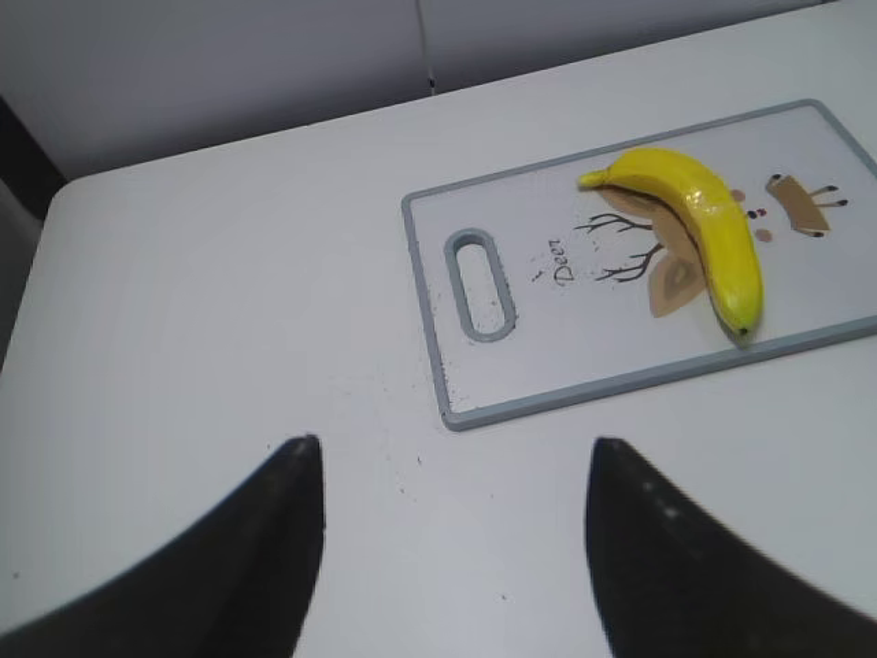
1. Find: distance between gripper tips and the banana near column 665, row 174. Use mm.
438
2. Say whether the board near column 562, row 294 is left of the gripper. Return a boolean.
false
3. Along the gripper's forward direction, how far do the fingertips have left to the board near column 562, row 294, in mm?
366
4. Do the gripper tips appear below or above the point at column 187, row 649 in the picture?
above
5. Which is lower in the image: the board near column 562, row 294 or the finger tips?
the finger tips
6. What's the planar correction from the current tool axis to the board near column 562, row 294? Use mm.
right by 84, down by 89
